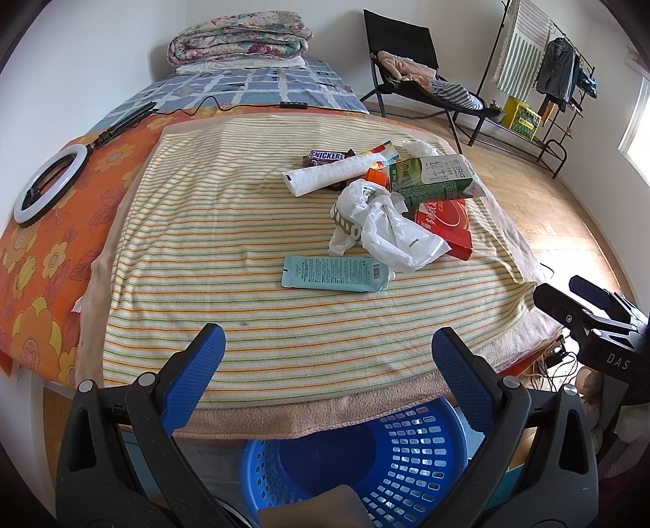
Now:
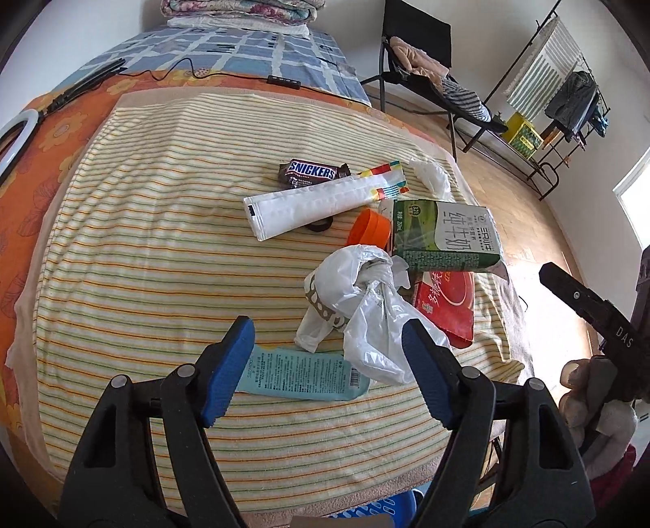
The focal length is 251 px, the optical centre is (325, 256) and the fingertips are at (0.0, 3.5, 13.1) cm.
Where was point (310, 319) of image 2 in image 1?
[337, 236]
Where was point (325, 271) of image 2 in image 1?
[342, 196]
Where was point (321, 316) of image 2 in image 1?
[344, 232]
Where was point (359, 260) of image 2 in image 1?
[363, 187]
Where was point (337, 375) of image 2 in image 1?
[362, 271]
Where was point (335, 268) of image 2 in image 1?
[348, 192]
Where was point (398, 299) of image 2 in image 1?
[398, 215]
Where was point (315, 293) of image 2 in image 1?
[338, 213]
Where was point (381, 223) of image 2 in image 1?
[378, 174]
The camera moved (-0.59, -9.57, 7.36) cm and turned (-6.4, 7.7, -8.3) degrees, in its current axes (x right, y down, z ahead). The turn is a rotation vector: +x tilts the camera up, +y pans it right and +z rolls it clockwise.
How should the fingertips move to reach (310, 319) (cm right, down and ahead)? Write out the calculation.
Same point in image 1: (337, 236)
Lens distortion: small
Without the rotation = (337, 236) rotated by (6.4, -7.7, 8.3) degrees = (308, 207)
Parallax in y = 207 − 319 = -112 px
Pixels from centre = 207 − 256 = -49 px
Depth = (focal length × move down − pixels from centre × move ahead) / parallax = (251 × (-9.57) − (-49) × 7.36) / (-112) = (-2402.07 − (-360.64)) / (-112) = -2041.43 / (-112) = 18.2 cm
Right of the camera = (x − centre x) × depth / focal length = (310 − 325) × 18.2 / 251 = -1.1 cm
Down from the camera = (y − centre y) × depth / focal length = (319 − 256) × 18.2 / 251 = 4.6 cm
Offset = (right, down, depth) − fingertips = (-1.1, 4.6, 18.2) − (0.0, 3.5, 13.1) = (-1.1, 1.1, 5.1) cm
Would the fingertips close on that exact spot? no
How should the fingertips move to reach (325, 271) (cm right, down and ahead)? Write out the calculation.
Same point in image 1: (342, 196)
Lens distortion: small
Without the rotation = (342, 196) rotated by (6.4, -7.7, 8.3) degrees = (319, 166)
Parallax in y = 166 − 271 = -105 px
Pixels from centre = 166 − 256 = -90 px
Depth = (focal length × move down − pixels from centre × move ahead) / parallax = (251 × (-9.57) − (-90) × 7.36) / (-105) = (-2402.07 − (-662.4)) / (-105) = -1739.67 / (-105) = 16.6 cm
Right of the camera = (x − centre x) × depth / focal length = (325 − 325) × 16.6 / 251 = 0.0 cm
Down from the camera = (y − centre y) × depth / focal length = (271 − 256) × 16.6 / 251 = 1.0 cm
Offset = (right, down, depth) − fingertips = (0.0, 1.0, 16.6) − (0.0, 3.5, 13.1) = (0.0, -2.5, 3.5) cm
Would the fingertips close on that exact spot? no
